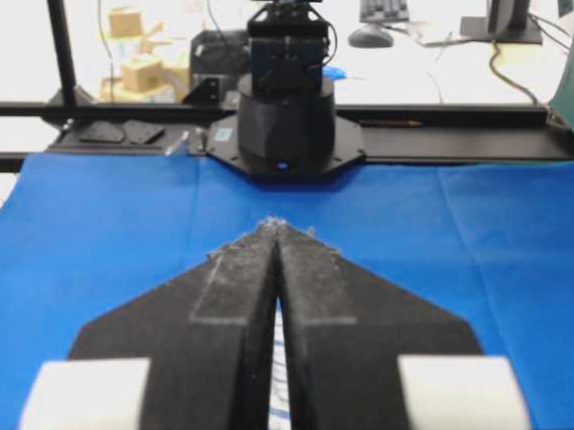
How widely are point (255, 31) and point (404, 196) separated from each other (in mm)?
264

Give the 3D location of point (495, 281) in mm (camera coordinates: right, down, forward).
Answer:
(203, 64, 636)

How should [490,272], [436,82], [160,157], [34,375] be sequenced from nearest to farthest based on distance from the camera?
[34,375] → [490,272] → [160,157] → [436,82]

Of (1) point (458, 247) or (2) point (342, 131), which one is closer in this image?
(1) point (458, 247)

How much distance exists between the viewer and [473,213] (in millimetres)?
747

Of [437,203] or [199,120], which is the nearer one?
[437,203]

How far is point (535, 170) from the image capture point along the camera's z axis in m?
0.837

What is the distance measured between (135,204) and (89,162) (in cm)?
13.9

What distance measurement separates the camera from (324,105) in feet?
2.759

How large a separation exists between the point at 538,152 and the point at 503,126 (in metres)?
0.105

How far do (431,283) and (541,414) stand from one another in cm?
17.3

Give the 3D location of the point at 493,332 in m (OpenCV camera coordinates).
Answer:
(0.181, 0.103, 0.572)

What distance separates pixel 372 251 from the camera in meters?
0.682

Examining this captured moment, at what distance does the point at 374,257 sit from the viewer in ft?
2.202

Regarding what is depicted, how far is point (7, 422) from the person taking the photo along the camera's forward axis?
48.4 centimetres

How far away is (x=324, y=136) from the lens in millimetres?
862

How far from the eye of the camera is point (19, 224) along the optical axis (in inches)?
28.69

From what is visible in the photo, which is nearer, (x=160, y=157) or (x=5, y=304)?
(x=5, y=304)

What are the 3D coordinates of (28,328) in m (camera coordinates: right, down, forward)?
(-0.231, 0.101, 0.577)

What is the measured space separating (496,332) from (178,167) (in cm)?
45.6

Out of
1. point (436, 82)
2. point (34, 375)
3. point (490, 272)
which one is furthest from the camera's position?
point (436, 82)

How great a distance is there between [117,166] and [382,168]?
0.345 meters

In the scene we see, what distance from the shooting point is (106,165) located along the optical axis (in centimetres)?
85.2
